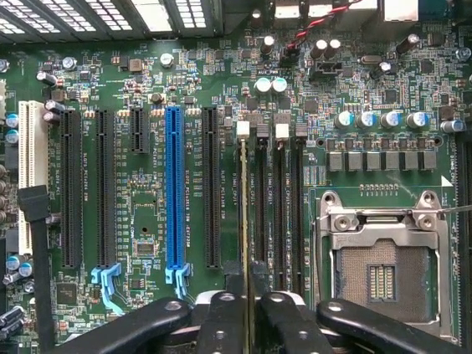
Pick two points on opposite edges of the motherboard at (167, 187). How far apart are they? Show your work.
Actual size ≈ 26.5 cm
Edges: (5, 192), (457, 180)
Size in pixels = sqrt((457 - 5)^2 + (192 - 180)^2) = 452 px
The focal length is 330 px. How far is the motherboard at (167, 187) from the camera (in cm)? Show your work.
Distance = focal length * actual size / size in pixels = 330 * 26.5 / 452 = 19.3 cm
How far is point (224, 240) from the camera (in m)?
0.190
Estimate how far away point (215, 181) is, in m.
0.182
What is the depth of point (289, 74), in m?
0.191
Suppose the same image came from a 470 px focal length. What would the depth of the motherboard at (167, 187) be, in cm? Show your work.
Distance = focal length * actual size / size in pixels = 470 * 26.5 / 452 = 27.6 cm
